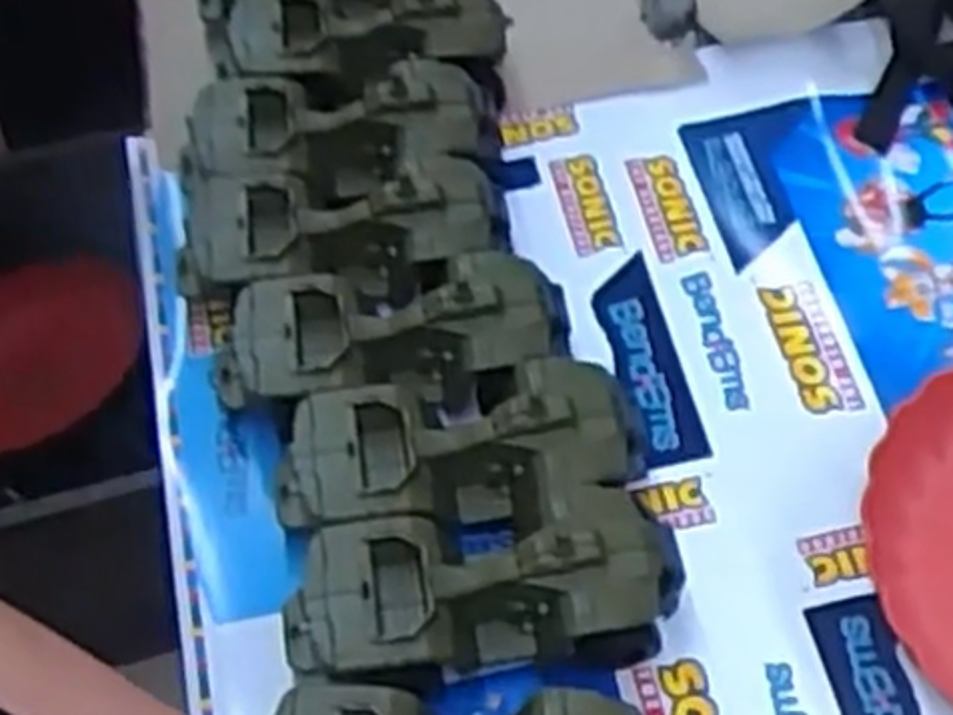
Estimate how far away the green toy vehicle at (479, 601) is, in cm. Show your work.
Edge pixels: (287, 603), (676, 586)
Real size: about 19.9 cm
Size in the image = sqrt((676 - 287)^2 + (603 - 586)^2) = 389 px
Focal length: about 1400 px
Distance from the camera = focal length * real size / size in the image = 1400 * 19.9 / 389 = 71.6 cm
